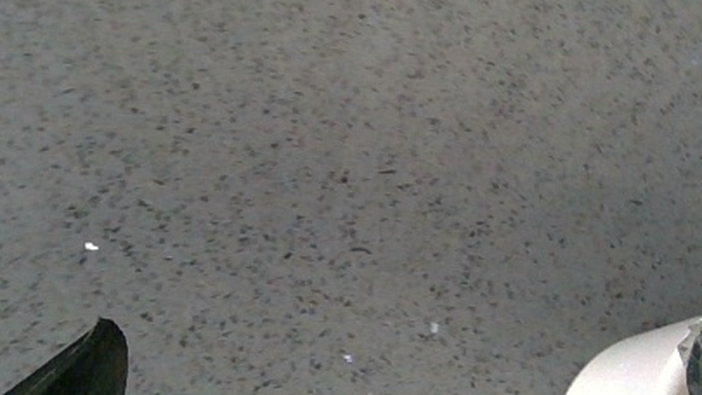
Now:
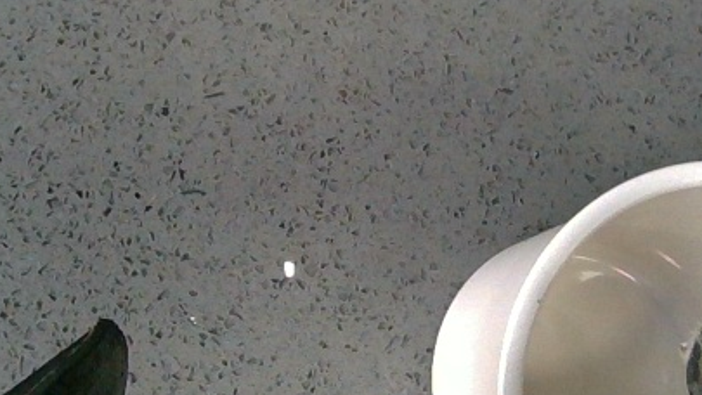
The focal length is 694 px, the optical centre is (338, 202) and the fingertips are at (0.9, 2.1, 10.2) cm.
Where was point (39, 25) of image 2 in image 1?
[250, 95]
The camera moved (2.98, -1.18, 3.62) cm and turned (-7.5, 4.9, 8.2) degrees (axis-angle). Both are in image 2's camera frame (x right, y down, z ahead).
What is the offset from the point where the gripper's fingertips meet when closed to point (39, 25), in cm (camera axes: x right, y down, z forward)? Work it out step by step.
Same point in image 1: (250, 95)
Lens distortion: small
With the camera's turn undone = (250, 95) rotated by (7.5, -4.9, -8.2) degrees = (164, 16)
Disparity in x = 164 - 39 = 125 px
Pixels from centre = 164 - 338 = -174 px
Depth = (focal length · move right - pixels from centre · move ahead) / disparity = (694 · 2.98 - (-174) · 3.62) / 125 = (2068.12 - (-629.88)) / 125 = 2698 / 125 = 21.6 cm
Right of the camera = (x - centre x) · depth / focal length = (39 - 338) · 21.6 / 694 = -9.3 cm
Down from the camera = (y - centre y) · depth / focal length = (25 - 202) · 21.6 / 694 = -5.5 cm
Offset = (right, down, depth) - fingertips = (-9.3, -5.5, 21.6) - (0.9, 2.1, 10.2) = (-10.2, -7.6, 11.4) cm
Between the fingers? no
